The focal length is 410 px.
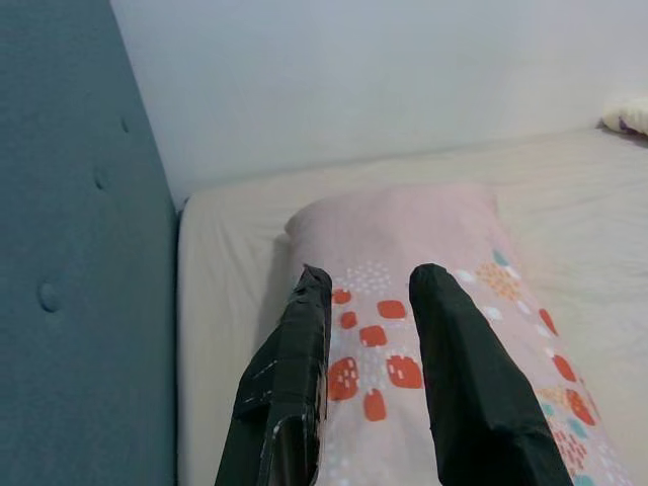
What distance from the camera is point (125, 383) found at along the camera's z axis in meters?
0.421

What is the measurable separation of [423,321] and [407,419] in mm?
303

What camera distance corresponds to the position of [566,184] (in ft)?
3.164

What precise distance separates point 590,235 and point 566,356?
47.3 centimetres

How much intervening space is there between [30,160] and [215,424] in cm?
37.4

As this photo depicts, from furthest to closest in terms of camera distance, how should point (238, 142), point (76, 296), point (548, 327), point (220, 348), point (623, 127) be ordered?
point (623, 127) → point (238, 142) → point (220, 348) → point (548, 327) → point (76, 296)

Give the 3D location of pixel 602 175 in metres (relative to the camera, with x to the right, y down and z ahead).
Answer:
(0.669, -0.165, 0.995)

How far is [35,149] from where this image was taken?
1.110 ft

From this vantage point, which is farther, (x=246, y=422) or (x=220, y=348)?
(x=220, y=348)

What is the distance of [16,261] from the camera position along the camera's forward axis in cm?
27.8

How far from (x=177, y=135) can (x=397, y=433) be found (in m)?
0.781

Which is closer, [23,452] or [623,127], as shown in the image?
[23,452]

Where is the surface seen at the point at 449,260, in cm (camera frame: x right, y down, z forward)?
(15.5, 2.2, 52.3)

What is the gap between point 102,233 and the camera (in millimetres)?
449

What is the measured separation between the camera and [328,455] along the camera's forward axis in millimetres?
345

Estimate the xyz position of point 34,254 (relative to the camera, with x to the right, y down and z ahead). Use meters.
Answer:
(-0.213, 0.008, 0.302)

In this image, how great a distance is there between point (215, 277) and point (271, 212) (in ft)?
0.686

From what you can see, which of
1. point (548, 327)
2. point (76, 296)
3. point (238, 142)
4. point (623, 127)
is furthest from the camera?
point (623, 127)

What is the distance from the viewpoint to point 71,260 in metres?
0.359

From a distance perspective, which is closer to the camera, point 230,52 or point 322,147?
point 230,52

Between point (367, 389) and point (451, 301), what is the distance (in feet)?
1.050

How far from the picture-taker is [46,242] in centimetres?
32.1

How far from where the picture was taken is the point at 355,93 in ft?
3.171
